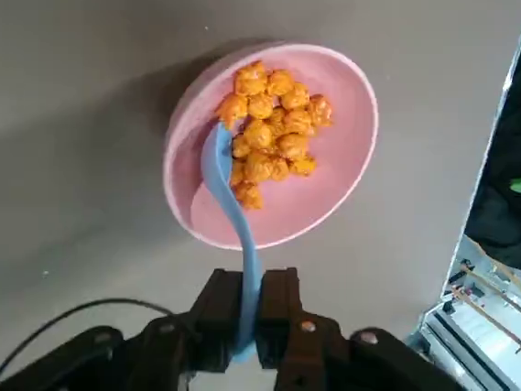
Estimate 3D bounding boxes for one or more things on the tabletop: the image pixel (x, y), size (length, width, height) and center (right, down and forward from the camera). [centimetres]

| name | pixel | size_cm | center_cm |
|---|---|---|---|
| pink bowl | [295, 205] | [13.1, 12.9, 5.9] | [0.0, -3.6, 22.3] |

